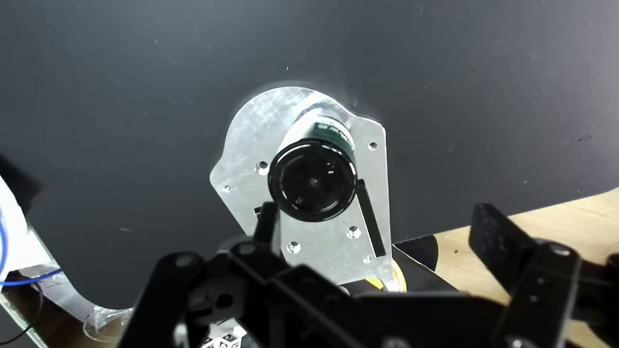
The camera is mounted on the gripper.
<question>Say the depth of the silver plate near <252, 128>. Give it in millimeters. Format: JSON</question>
<answer>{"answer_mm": 351}</answer>
<question>For the spot at <162, 195> and the spot at <281, 102>, how much farther from the camera is the first, in millimeters? Format: JSON</question>
<answer>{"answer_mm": 68}</answer>
<question>Does the spot at <95, 27> fall at a range of less than 600 mm from the camera? Format: JSON</question>
<answer>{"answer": true}</answer>
<question>Compute the depth of the spot at <557, 163> in camera coordinates. Give it in millimeters. Format: JSON</question>
<answer>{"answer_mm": 365}</answer>
<question>At what distance from the camera does the spot at <292, 145> appear, in millimeters? Format: JSON</question>
<answer>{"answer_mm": 235}</answer>
<question>Who is nearer to the camera, the spot at <0, 159> or the spot at <553, 76>? Format: JSON</question>
<answer>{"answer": "spot at <553, 76>"}</answer>
